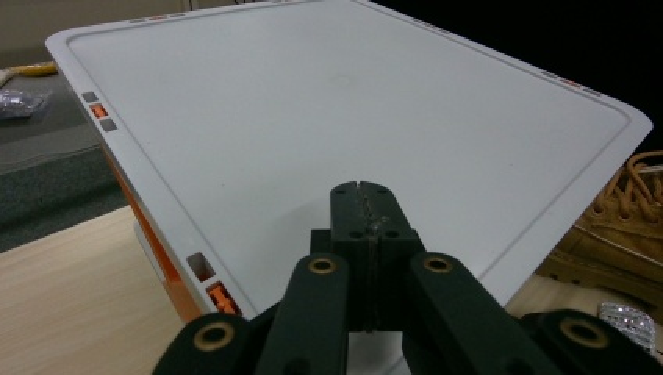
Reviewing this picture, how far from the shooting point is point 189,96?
163 millimetres

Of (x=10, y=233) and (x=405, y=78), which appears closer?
(x=405, y=78)

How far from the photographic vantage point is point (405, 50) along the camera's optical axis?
227mm

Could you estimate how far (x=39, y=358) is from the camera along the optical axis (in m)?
0.227

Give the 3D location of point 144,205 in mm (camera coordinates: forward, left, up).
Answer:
(109, 60, -6)

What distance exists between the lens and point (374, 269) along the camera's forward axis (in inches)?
2.97

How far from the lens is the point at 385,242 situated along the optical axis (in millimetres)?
73

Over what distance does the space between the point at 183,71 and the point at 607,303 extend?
337mm

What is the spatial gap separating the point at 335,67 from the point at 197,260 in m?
0.144

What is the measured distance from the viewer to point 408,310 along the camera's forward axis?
72 mm

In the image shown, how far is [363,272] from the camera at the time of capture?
7.5cm

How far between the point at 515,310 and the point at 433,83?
0.213 m

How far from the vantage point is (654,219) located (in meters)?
0.251

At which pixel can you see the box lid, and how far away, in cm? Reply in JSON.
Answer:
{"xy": [329, 117], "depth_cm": 16.2}

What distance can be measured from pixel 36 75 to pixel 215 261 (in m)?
2.191

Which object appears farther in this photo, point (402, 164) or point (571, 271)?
point (571, 271)

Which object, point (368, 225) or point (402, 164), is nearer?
point (368, 225)

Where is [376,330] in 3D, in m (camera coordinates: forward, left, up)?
(0.076, -0.010, -0.032)
